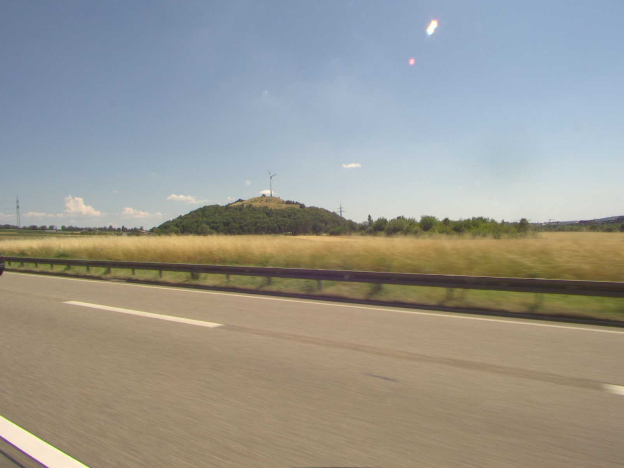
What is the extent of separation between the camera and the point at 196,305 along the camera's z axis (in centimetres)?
996

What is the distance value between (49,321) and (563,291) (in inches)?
412

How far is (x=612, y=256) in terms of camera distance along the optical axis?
396 inches

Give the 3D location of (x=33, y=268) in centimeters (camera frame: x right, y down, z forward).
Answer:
(-1562, 188, 2249)

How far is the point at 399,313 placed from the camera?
28.4 feet

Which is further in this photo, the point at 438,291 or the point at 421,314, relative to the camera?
the point at 438,291

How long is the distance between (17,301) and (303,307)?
7.85 metres

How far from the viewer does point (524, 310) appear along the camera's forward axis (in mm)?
8159

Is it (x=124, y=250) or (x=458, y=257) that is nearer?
(x=458, y=257)

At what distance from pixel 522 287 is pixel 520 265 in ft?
12.2

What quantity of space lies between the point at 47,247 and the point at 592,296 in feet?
110

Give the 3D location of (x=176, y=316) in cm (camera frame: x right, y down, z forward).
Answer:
(-289, 171, 836)

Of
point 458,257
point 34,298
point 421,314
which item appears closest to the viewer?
point 421,314

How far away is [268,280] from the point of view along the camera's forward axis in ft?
42.6

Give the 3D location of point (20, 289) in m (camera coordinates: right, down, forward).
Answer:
(-9.77, 1.82, 13.43)

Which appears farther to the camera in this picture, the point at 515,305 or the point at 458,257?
the point at 458,257

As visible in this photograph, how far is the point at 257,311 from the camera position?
9.01 metres

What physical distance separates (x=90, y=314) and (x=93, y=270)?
12.6 metres

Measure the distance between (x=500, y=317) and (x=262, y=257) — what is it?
11297 millimetres

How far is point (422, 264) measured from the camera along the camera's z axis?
42.6ft

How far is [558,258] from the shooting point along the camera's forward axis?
1117 cm

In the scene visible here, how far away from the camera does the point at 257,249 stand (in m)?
17.8

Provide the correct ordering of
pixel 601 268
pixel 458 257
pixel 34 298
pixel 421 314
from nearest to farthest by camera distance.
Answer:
pixel 421 314 → pixel 601 268 → pixel 34 298 → pixel 458 257
